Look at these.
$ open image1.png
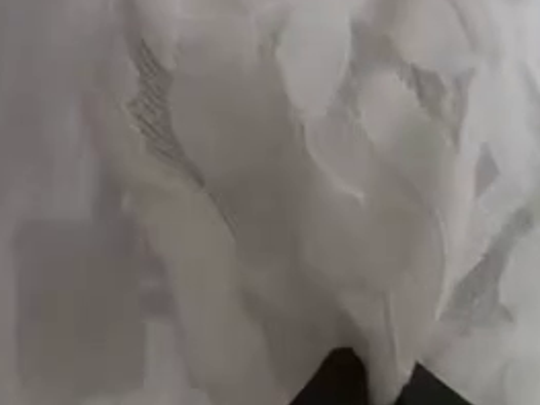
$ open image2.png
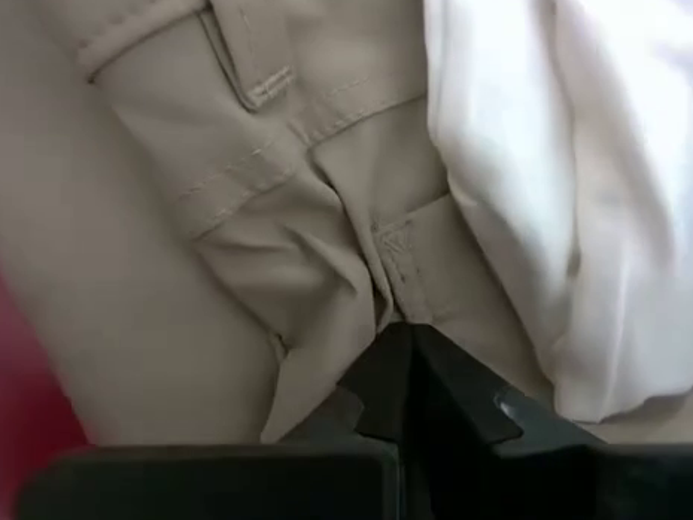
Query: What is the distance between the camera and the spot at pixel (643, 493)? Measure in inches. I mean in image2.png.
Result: 1.4 in
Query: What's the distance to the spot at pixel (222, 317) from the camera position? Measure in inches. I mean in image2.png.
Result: 5.2 in
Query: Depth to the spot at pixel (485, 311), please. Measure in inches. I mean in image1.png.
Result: 4.9 in
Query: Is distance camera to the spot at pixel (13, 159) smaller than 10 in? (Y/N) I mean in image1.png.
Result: Y
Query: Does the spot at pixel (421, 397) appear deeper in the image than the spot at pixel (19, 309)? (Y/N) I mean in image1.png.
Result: N
